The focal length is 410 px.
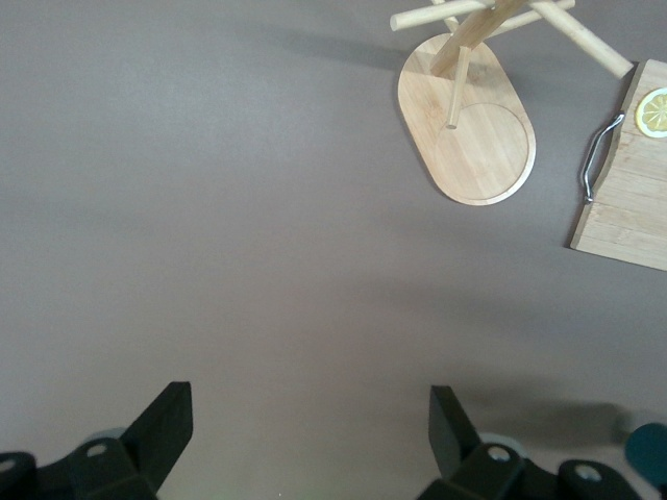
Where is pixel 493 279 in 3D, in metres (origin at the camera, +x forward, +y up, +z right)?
(0.559, -0.035, 0.218)

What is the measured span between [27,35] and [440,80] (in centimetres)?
52.1

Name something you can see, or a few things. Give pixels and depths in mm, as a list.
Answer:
- rectangular wooden cutting board (624, 198): 514 mm

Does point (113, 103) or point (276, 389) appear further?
point (276, 389)

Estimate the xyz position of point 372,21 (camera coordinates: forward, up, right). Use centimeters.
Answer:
(49.3, 28.7, 4.4)

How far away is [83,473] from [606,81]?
0.62 m

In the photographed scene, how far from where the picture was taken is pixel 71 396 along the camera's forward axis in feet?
2.04

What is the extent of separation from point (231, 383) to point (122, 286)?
8.40 inches

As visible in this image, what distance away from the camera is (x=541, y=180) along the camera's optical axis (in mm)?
528

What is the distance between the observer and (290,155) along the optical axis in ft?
1.74

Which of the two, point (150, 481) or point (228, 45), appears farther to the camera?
point (228, 45)

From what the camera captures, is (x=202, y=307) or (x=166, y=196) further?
(x=202, y=307)

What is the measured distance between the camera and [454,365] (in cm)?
59.0

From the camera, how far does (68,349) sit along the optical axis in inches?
23.75

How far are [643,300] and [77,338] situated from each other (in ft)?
2.69

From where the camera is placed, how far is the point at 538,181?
1.733 feet

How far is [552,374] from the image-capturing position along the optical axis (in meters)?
0.59

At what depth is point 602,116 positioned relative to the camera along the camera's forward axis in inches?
20.00
